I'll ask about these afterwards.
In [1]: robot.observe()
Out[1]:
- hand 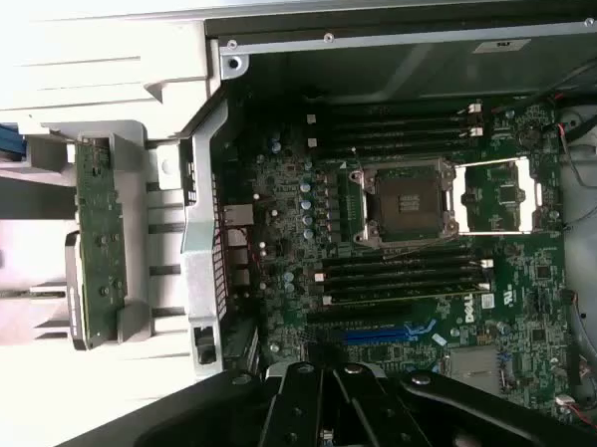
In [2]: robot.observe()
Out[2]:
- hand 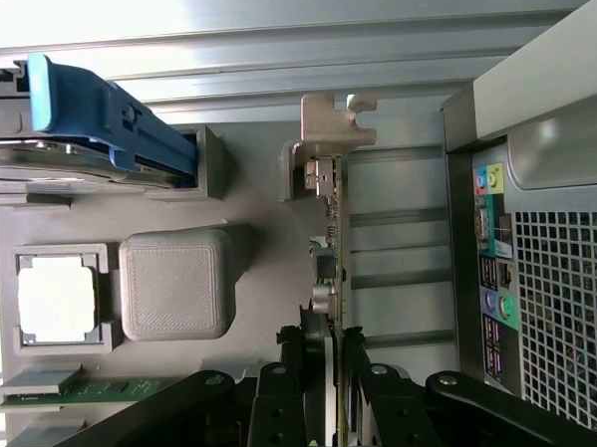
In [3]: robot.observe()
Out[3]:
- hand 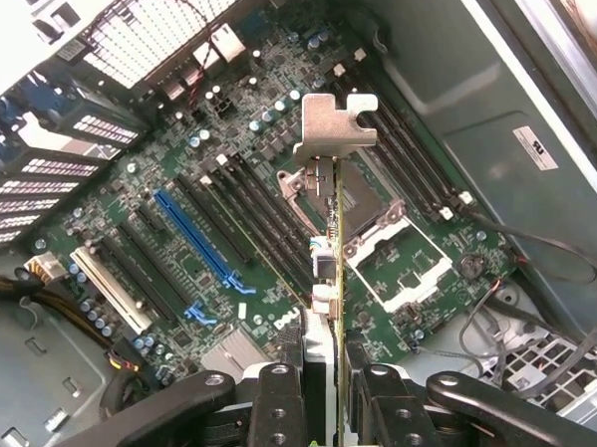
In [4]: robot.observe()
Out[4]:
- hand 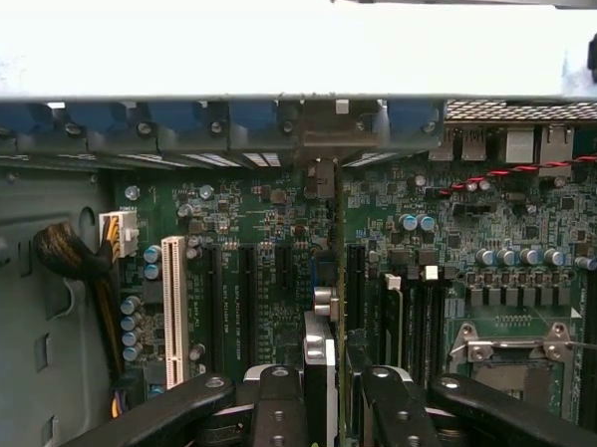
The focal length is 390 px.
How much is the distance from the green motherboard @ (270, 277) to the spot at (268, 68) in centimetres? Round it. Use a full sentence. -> The vector from the green motherboard @ (270, 277) to the spot at (268, 68) has a length of 17 cm.
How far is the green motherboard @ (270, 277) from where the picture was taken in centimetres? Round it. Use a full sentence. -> The depth at the green motherboard @ (270, 277) is 23 cm.
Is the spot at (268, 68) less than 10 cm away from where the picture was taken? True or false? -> True
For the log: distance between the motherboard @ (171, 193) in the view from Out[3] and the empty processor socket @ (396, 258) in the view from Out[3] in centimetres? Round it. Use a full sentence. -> The real-world distance between the motherboard @ (171, 193) in the view from Out[3] and the empty processor socket @ (396, 258) in the view from Out[3] is approximately 20 cm.
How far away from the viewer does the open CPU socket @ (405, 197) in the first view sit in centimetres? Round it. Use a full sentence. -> The depth of the open CPU socket @ (405, 197) in the first view is 35 cm.
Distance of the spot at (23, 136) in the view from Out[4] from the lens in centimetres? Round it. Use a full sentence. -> The camera is separated from the spot at (23, 136) in the view from Out[4] by 11 cm.
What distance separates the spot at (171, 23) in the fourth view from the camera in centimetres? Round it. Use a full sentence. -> From where the picture was taken, the spot at (171, 23) in the fourth view is about 7 cm away.
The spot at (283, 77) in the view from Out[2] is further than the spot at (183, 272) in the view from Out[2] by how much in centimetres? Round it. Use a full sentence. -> The range offset of the spot at (283, 77) in the view from Out[2] beyond the spot at (183, 272) in the view from Out[2] is 14 cm.
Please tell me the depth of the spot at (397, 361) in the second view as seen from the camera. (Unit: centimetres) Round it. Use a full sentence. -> The image puts the spot at (397, 361) in the second view at a depth of 25 cm.
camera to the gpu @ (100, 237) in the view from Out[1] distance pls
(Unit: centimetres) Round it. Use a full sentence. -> The depth of the gpu @ (100, 237) in the view from Out[1] is 31 cm.
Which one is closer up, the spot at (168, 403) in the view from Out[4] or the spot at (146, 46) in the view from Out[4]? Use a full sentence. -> Comparing the spot at (168, 403) in the view from Out[4] with the spot at (146, 46) in the view from Out[4], the nearer to the camera is the spot at (146, 46) in the view from Out[4].
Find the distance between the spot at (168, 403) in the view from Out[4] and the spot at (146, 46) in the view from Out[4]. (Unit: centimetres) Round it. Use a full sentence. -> In the real scene, the spot at (168, 403) in the view from Out[4] and the spot at (146, 46) in the view from Out[4] are separated by 8 cm, point to point.
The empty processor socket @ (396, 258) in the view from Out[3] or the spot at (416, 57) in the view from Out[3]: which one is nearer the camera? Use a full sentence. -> In the depth comparison of the empty processor socket @ (396, 258) in the view from Out[3] and the spot at (416, 57) in the view from Out[3], the closer one is the spot at (416, 57) in the view from Out[3].
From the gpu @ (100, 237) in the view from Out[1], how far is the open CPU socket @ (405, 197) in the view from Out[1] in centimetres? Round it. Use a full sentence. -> The open CPU socket @ (405, 197) in the view from Out[1] lies at a distance from the gpu @ (100, 237) in the view from Out[1] of about 26 cm.
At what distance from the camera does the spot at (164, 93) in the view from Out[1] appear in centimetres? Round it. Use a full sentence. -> From the lens, the spot at (164, 93) in the view from Out[1] is about 21 cm away.
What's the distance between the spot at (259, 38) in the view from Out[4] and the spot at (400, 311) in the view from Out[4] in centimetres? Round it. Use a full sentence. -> Measured point to point, the spot at (259, 38) in the view from Out[4] and the spot at (400, 311) in the view from Out[4] are 16 cm apart.
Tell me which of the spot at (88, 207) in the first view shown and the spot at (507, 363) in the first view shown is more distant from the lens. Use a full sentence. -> Of the spot at (88, 207) in the first view shown and the spot at (507, 363) in the first view shown, the one sitting further away is the spot at (507, 363) in the first view shown.
